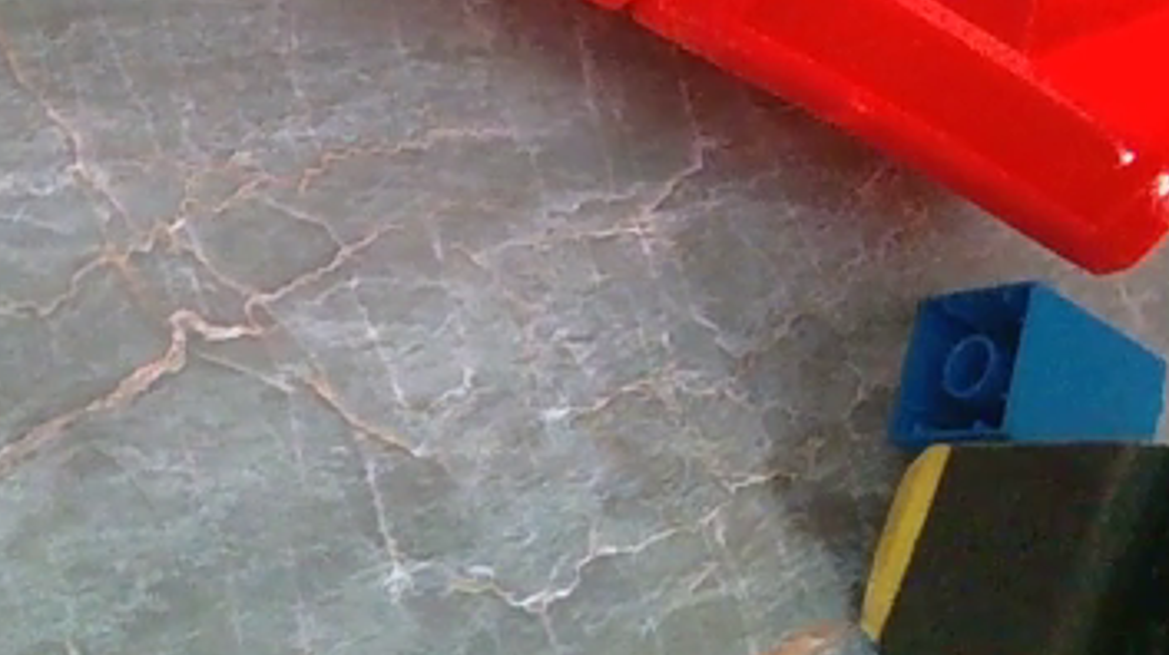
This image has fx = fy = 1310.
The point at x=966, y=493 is 5.0 centimetres above the work surface.
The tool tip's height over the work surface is 12.2 centimetres.
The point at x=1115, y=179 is 4.1 centimetres above the work surface.
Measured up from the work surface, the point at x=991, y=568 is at 5.6 centimetres.
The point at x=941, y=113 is 3.6 centimetres above the work surface.
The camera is 21.0 centimetres above the work surface.
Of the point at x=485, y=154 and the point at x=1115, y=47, the point at x=485, y=154 is lower.
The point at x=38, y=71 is 0.0 centimetres above the work surface.
